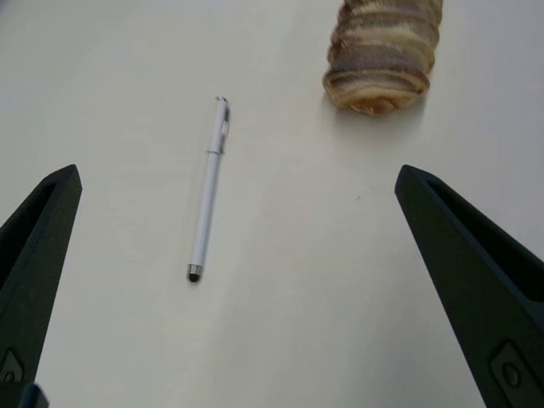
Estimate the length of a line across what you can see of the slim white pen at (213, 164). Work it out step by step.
Actual size ≈ 14.0 cm
Opposite edges: (194, 282), (224, 98)
Size in pixels = sqrt((224 - 194)^2 + (282 - 98)^2) = 186 px
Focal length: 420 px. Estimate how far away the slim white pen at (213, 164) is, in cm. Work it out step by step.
Distance from the camera = focal length * actual size / size in pixels = 420 * 14.0 / 186 = 31.6 cm
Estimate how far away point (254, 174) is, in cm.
29.8
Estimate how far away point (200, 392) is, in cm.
25.3
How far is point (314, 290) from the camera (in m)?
0.262
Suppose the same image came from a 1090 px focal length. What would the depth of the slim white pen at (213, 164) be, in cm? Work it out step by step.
Distance from the camera = focal length * actual size / size in pixels = 1090 * 14.0 / 186 = 82.0 cm
